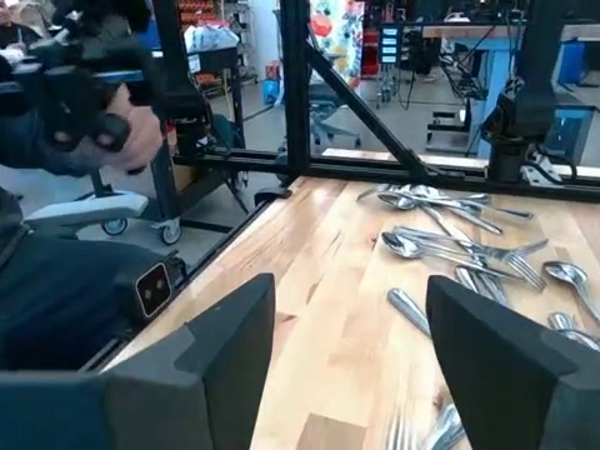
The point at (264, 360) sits 0.093 m from the camera.
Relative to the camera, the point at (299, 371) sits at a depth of 0.339 m.
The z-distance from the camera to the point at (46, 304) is 0.568 m.
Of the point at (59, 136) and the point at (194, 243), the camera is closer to the point at (59, 136).
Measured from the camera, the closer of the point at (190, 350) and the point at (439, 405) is the point at (190, 350).
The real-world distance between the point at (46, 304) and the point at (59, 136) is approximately 0.324 m.
